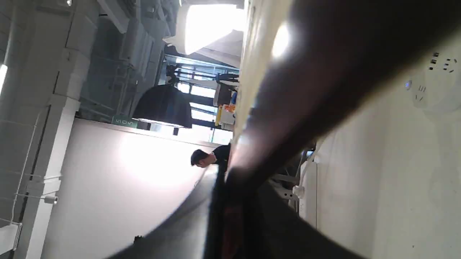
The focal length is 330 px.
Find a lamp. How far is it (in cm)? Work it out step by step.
Pixel: (162, 109)
Endpoints: (161, 124), (167, 84)
Apparent size = sqrt((167 - 161)^2 + (124 - 84)^2) = 40 px
Actual size: about 50.7 cm
Depth = focal length * actual size / apparent size = 330 * 50.7 / 40 = 418.3 cm
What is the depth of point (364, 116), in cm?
71.9
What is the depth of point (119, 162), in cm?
409.5
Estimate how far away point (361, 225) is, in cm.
64.4
